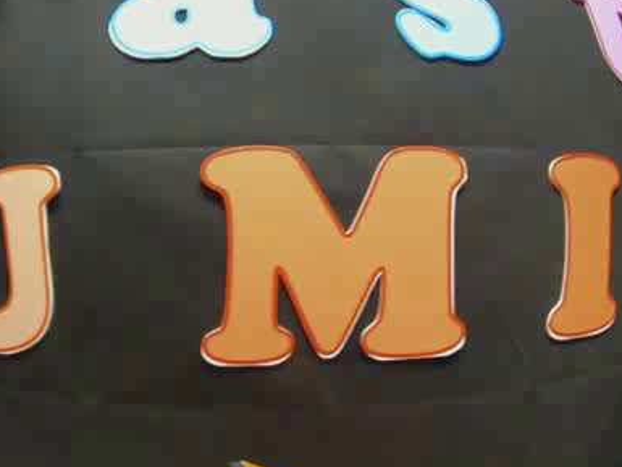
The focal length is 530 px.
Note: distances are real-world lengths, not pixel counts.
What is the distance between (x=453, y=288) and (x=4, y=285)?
64.6 centimetres

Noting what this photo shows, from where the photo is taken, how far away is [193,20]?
696 mm

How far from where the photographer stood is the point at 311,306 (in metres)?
0.68

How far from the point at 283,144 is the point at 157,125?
0.18 metres

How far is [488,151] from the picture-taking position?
734 millimetres

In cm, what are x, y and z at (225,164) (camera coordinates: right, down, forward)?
(-11.1, -10.4, 67.5)

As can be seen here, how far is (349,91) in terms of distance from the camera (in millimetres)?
719

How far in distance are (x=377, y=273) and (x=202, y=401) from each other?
12.04 inches

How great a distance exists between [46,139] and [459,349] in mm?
684

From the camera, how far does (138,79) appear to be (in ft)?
2.23

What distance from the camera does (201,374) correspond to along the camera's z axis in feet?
2.20

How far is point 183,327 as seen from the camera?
26.31 inches

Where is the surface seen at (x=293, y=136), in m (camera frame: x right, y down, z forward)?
(-0.019, -0.148, 0.702)

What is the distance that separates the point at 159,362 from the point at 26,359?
0.665 feet

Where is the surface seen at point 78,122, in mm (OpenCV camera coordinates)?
(-321, -186, 666)

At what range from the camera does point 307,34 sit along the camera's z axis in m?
0.72

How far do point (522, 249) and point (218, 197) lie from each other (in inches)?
17.91

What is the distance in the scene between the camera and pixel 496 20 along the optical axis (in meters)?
0.77
